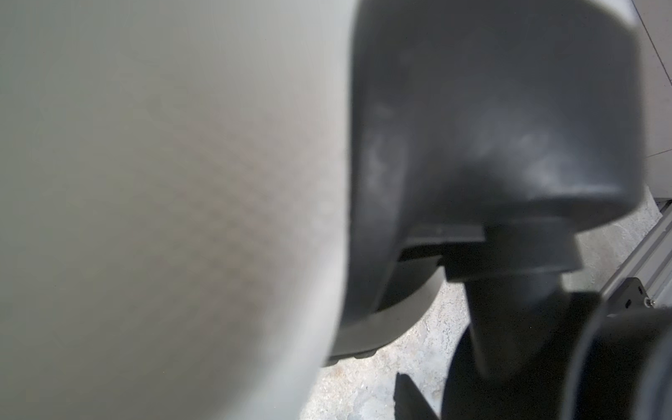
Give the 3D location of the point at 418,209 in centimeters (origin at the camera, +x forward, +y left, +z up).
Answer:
(4.4, -1.3, 0.0)

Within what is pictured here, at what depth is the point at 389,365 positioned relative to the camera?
0.815 ft

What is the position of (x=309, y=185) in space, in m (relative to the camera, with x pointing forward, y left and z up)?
(0.041, 0.004, 0.003)

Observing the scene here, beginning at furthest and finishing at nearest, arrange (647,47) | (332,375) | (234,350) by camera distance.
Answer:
(647,47), (332,375), (234,350)

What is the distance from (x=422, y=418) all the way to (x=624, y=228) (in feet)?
1.746

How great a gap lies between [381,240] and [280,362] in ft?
0.075

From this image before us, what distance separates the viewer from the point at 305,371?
48 mm

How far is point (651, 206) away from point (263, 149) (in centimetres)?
65.7

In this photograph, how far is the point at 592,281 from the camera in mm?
358

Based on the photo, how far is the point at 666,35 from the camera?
42.6 centimetres

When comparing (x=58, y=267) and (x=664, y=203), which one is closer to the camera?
(x=58, y=267)

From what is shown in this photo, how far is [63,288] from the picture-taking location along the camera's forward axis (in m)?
0.041

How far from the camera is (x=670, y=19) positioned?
418mm

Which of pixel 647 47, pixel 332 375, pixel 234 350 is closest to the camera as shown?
pixel 234 350

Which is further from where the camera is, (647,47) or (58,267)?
(647,47)

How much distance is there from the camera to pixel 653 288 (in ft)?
1.162

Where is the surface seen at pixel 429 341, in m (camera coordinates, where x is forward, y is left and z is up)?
(0.265, -0.093, -0.122)

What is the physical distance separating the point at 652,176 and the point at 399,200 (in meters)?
0.704

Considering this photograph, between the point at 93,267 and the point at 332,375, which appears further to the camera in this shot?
the point at 332,375

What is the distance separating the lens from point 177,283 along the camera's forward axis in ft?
0.129

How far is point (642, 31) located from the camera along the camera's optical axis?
0.445 m
